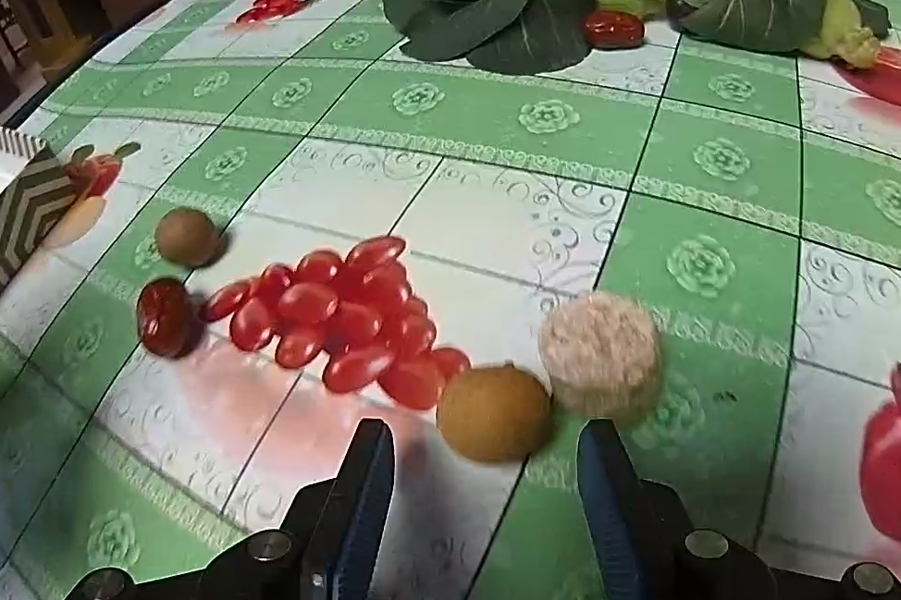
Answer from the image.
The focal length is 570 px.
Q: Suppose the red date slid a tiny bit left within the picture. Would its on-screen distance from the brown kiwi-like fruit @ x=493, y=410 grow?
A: yes
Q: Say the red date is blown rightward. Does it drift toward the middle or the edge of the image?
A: the middle
